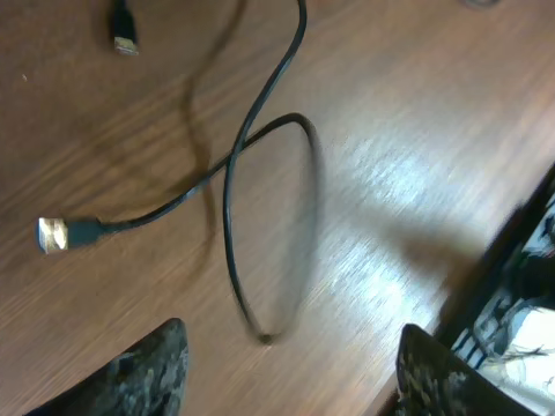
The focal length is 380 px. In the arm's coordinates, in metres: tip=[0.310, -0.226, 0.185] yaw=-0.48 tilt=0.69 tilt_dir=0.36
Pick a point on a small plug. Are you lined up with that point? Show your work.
Small plug: at (61, 235)
Going straight down, the gripper lands at: (166, 263)
Error right in the picture ~ -0.065 m
Error up in the picture ~ 0.020 m
Picture right, in the arm's axes = (cos(yaw), sin(yaw)) = (cos(-0.48), sin(-0.48)) = (0.887, -0.462)
Picture up, in the arm's axes = (-sin(yaw), cos(yaw)) = (0.462, 0.887)
Move = error right * picture right + error up * picture up = -0.065 * (0.887, -0.462) + 0.020 * (0.462, 0.887) = (-0.048, 0.048) m
New position = tip + move = (0.310, -0.226) + (-0.048, 0.048) = (0.262, -0.178) m
Distance to move = sqrt((-0.048)**2 + 0.048**2) = 0.068 m
Lined up (within 0.02 m)? 0.068 >= 0.02, so no
